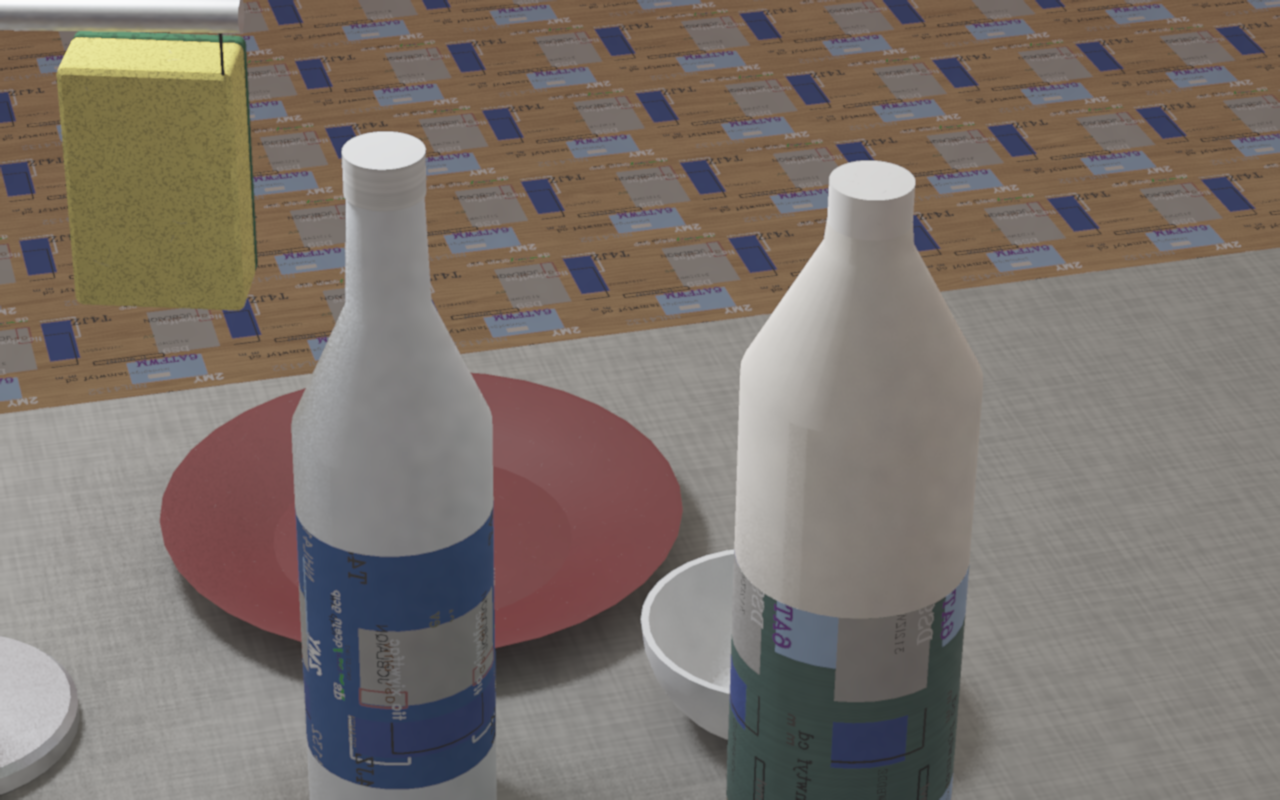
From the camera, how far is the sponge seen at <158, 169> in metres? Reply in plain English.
Estimated at 1.24 m.
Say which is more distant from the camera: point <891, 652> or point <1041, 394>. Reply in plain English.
Point <1041, 394> is the farther one.
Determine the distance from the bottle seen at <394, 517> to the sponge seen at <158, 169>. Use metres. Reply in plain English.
Just about 0.16 m.
